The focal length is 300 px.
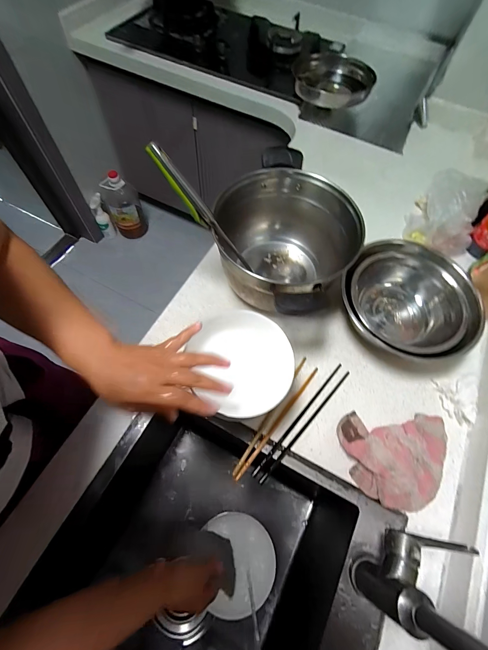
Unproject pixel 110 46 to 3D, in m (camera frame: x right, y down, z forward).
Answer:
(-0.532, -1.106, 1.178)

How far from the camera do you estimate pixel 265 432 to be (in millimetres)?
478

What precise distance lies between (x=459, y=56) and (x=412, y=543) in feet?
3.691

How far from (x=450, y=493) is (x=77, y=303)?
23.46 inches

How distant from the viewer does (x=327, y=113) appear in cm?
86.1

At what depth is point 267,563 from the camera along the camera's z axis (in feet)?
1.691

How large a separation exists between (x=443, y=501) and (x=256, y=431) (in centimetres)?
30.0

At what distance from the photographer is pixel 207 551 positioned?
447 mm

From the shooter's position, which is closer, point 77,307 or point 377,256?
point 77,307

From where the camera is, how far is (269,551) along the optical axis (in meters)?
0.522

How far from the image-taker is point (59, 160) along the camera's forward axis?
1.136 metres

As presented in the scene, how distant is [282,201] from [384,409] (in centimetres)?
41.7

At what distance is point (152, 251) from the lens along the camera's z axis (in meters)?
1.575

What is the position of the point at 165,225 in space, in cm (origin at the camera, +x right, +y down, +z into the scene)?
(-43.6, -55.6, 165.2)

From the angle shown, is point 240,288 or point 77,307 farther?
point 240,288

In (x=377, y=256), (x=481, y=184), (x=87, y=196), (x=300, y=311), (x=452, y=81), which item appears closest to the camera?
(x=300, y=311)

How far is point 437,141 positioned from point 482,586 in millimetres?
1024

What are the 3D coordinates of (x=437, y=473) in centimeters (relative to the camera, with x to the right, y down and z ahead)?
(29.7, 22.8, 45.5)

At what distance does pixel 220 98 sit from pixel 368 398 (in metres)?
0.992

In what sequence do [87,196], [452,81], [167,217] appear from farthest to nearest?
1. [167,217]
2. [87,196]
3. [452,81]

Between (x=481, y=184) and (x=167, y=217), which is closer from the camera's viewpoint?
(x=481, y=184)

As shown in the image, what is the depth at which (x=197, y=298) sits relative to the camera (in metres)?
0.576

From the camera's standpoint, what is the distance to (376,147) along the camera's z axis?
0.821 m
